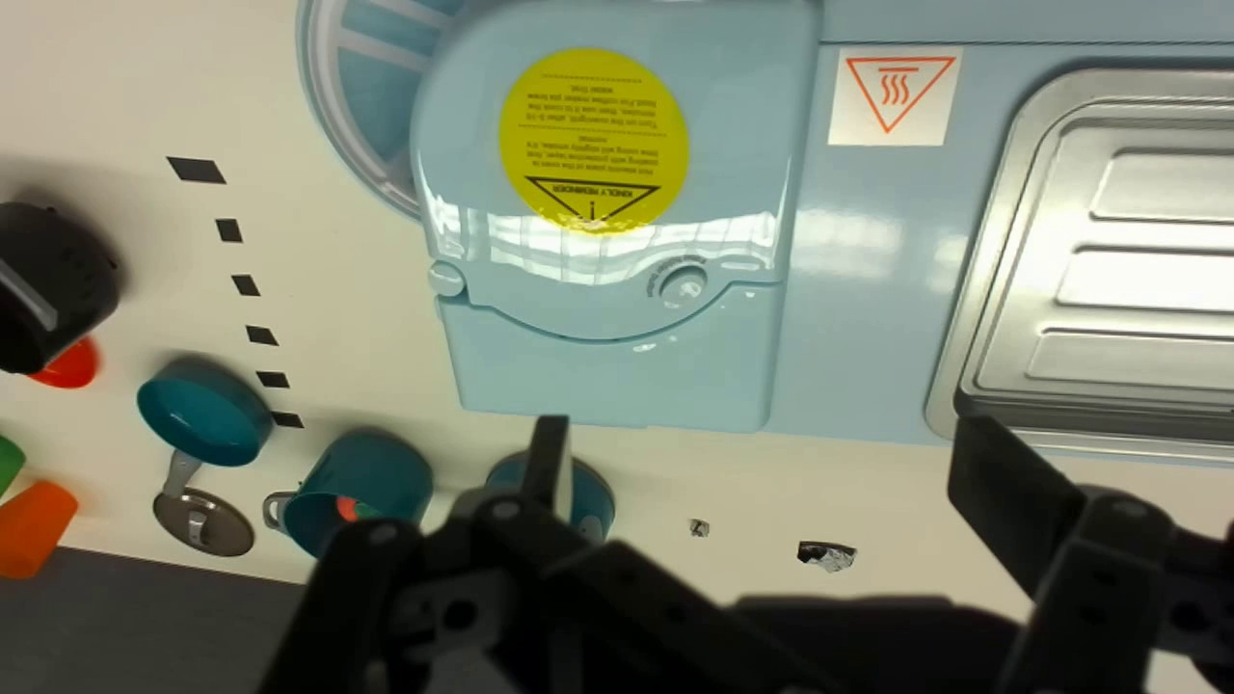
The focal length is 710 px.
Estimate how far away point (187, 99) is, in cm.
47.7
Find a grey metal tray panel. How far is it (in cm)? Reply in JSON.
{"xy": [1148, 280], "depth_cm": 24.9}
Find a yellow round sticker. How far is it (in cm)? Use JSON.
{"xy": [594, 139], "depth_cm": 23.5}
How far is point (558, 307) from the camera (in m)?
0.278
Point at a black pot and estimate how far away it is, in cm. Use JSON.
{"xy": [47, 289], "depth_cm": 51.1}
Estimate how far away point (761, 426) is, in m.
0.306
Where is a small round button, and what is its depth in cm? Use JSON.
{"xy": [684, 284], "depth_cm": 26.2}
